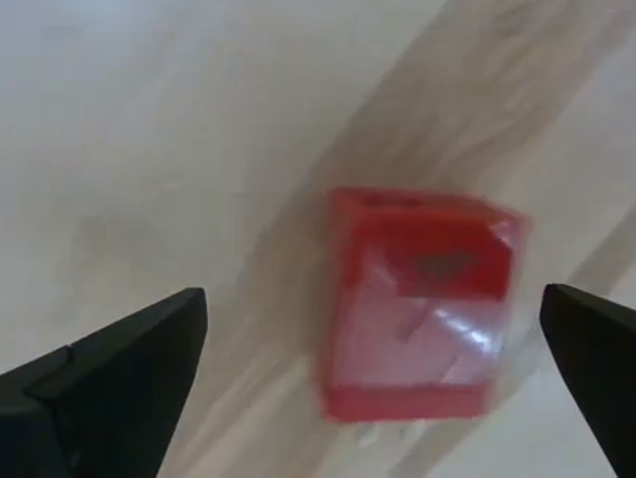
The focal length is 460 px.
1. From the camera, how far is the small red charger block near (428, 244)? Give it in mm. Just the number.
107
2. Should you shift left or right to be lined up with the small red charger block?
right
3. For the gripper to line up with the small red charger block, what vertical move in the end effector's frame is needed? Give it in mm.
up by 15
